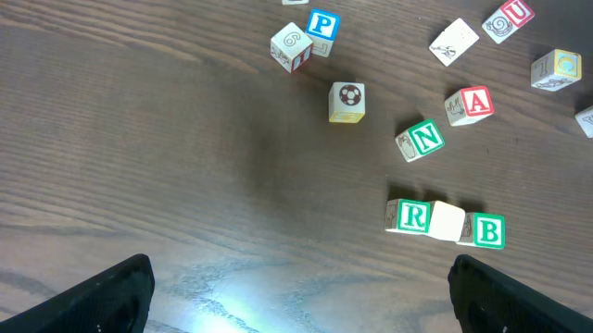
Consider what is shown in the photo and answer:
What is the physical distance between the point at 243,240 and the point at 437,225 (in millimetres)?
178

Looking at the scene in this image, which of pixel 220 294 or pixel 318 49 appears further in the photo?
pixel 318 49

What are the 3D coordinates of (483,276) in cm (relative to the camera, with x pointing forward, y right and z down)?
(7.9, 4.9, 2.9)

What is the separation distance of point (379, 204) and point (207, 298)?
18.3 cm

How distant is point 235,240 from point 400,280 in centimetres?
16.1

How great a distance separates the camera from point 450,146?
0.316 metres

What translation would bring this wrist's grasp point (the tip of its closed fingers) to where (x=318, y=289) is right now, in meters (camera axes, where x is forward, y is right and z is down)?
(0.183, 0.019, 0.081)

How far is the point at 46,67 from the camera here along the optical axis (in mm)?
296

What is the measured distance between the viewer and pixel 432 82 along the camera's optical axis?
1.075 ft

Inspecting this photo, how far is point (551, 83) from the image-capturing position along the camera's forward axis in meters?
0.325

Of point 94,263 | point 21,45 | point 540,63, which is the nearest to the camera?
point 94,263

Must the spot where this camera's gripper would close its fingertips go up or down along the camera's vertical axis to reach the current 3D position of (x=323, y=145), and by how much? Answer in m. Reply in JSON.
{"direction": "up", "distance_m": 0.055}

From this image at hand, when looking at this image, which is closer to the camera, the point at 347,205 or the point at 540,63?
the point at 347,205

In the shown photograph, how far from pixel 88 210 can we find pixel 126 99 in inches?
4.40

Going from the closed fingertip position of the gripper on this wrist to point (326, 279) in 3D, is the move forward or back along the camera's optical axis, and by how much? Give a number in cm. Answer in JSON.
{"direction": "forward", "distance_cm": 18.6}

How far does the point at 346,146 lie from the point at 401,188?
69 mm

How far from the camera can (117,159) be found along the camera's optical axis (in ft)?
0.934

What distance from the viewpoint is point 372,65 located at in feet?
1.069

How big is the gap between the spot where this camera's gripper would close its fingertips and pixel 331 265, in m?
0.200

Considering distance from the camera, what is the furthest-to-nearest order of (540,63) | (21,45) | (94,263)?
(540,63) → (21,45) → (94,263)

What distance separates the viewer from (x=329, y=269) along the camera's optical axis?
0.283 m

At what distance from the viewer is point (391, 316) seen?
280 millimetres

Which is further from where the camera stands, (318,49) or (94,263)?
(318,49)

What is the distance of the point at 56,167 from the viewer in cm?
27.9

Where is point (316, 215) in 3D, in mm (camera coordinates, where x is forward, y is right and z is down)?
(291, 17, 47)

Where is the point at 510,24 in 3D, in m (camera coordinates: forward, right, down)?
(0.319, 0.227, -0.153)

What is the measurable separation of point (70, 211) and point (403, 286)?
1.042 ft
